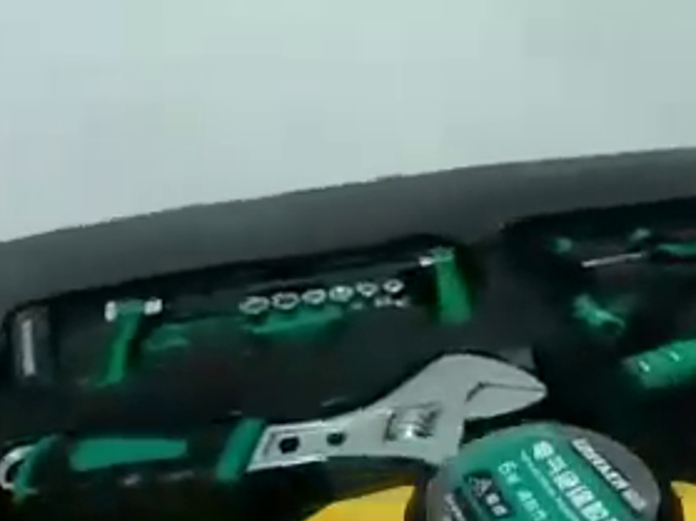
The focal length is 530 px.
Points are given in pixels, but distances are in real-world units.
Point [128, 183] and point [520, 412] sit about 0.463 meters from each other.
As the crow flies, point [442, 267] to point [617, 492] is 0.167 meters.
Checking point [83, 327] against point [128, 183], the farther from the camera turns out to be point [128, 183].
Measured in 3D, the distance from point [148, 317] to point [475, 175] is 0.324 meters.
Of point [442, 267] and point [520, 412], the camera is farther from point [442, 267].
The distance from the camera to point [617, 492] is 0.092 meters.
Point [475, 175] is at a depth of 0.465 meters.
